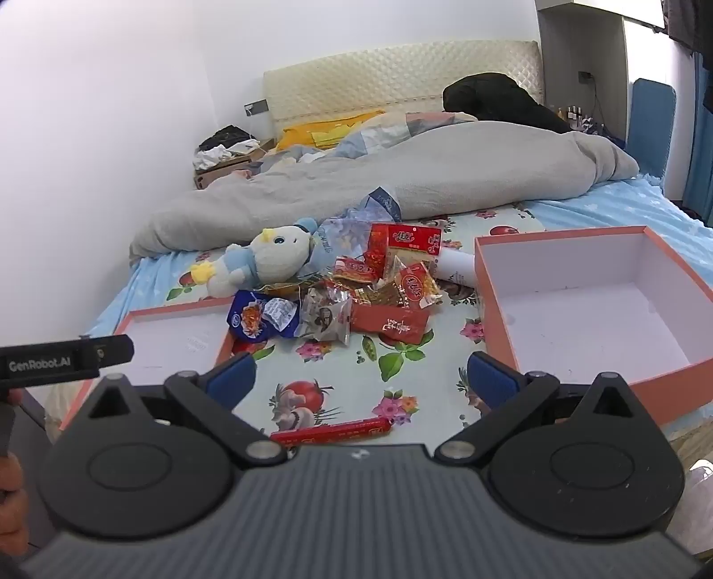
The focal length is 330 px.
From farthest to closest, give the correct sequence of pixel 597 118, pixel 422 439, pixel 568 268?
1. pixel 597 118
2. pixel 568 268
3. pixel 422 439

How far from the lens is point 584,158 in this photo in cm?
77.4

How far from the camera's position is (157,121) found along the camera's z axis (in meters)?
1.437

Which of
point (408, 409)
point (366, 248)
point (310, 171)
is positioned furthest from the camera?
point (310, 171)

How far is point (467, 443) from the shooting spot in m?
0.058

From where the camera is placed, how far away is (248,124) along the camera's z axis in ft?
6.854

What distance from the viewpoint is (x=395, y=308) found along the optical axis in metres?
0.521

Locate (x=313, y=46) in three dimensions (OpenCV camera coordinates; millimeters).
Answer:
(-313, -1480, 1756)

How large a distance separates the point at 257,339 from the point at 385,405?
0.844 feet

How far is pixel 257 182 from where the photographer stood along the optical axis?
3.108 feet

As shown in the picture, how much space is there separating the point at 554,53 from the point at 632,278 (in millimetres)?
1925

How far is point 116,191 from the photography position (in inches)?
46.25

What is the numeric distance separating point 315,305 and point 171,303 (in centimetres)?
39.2

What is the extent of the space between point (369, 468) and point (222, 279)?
0.608 m

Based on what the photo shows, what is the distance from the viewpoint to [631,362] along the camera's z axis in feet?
1.132

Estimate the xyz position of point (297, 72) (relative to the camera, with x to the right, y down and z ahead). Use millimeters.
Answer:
(-410, -1288, 1798)

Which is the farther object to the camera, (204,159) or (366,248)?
(204,159)

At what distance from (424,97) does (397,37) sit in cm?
44.4

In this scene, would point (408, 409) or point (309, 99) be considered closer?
point (408, 409)

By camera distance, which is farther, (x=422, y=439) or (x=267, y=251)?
(x=267, y=251)

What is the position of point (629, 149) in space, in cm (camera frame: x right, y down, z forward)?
(158.1, -74.3, 137.1)

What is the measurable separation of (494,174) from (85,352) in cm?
85.6

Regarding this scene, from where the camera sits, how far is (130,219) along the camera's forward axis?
127.4 cm
